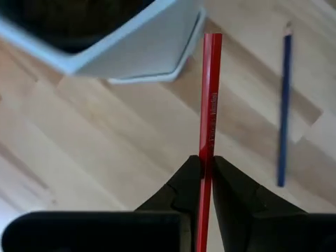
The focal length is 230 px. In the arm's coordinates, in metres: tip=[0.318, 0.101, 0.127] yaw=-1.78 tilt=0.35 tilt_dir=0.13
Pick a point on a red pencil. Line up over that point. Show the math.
Red pencil: pixel (208, 98)
Going straight down, the gripper lands at: (214, 143)
Gap right in the picture: about 0.001 m
Gap up in the picture: about 0.031 m
Picture right, in the arm's axes = (cos(yaw), sin(yaw)) = (cos(-1.78), sin(-1.78)) = (-0.208, -0.978)
Picture up, in the arm's axes = (-sin(yaw), cos(yaw)) = (0.978, -0.208)
Move = gap right * picture right + gap up * picture up = 0.001 * (-0.208, -0.978) + 0.031 * (0.978, -0.208) = (0.030, -0.007) m
Target = tip + move = (0.318, 0.101) + (0.030, -0.007) = (0.348, 0.094) m
Distance to move = sqrt(0.030^2 + (-0.007)^2) = 0.031 m
Lined up before moving (within 0.02 m)? 0.031 >= 0.02, so no
